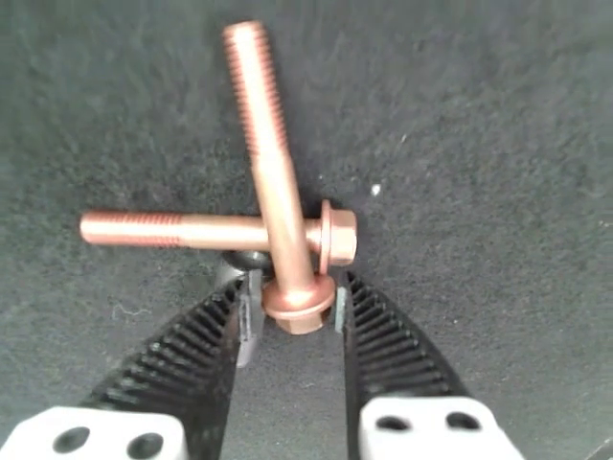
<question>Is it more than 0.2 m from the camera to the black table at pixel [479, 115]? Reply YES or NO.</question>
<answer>NO</answer>
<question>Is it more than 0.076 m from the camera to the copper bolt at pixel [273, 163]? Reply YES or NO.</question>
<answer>YES</answer>
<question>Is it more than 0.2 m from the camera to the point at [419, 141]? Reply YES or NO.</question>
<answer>NO</answer>
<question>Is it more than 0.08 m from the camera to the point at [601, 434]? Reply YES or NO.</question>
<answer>YES</answer>
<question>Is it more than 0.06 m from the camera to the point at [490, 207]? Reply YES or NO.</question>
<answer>YES</answer>
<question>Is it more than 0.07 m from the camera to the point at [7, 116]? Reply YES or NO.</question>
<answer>YES</answer>
